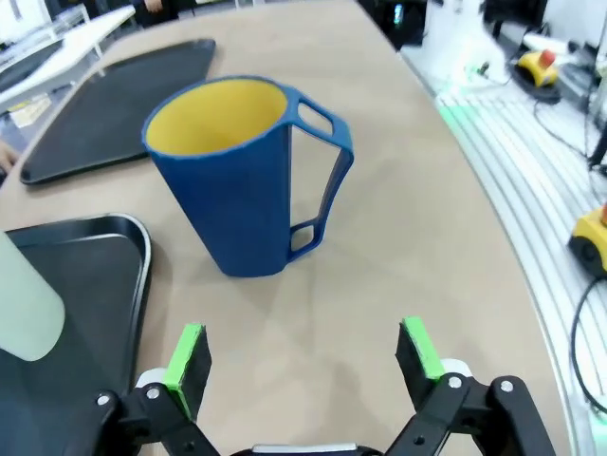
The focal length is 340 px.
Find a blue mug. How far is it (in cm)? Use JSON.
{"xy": [231, 190], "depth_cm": 16.1}
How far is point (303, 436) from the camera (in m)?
0.172
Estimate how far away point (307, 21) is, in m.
0.574
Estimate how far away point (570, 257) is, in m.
0.375
